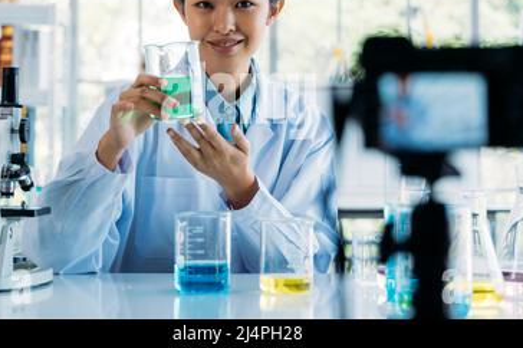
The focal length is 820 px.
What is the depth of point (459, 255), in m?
1.050
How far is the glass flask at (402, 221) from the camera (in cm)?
68.2
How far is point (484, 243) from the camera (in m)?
1.135
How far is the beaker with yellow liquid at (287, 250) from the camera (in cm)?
123.5
